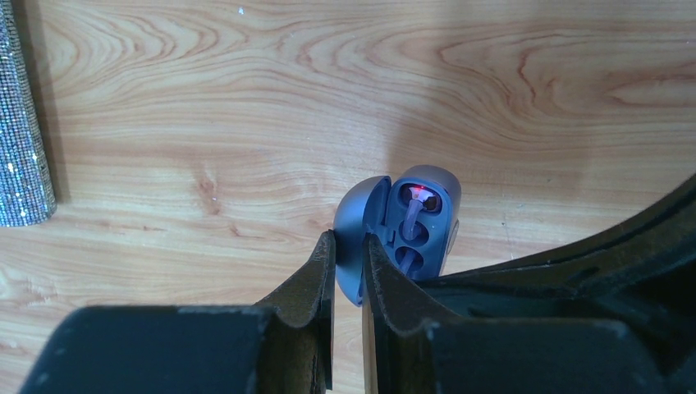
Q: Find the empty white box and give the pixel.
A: This image doesn't seem to have an empty white box in it.
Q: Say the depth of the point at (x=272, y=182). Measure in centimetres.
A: 23.0 centimetres
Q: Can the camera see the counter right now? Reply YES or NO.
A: YES
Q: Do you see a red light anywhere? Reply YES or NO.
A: YES
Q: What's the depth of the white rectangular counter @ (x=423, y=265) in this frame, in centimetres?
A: I can't see the white rectangular counter here.
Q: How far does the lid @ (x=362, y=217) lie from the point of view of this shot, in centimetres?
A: 13.3 centimetres
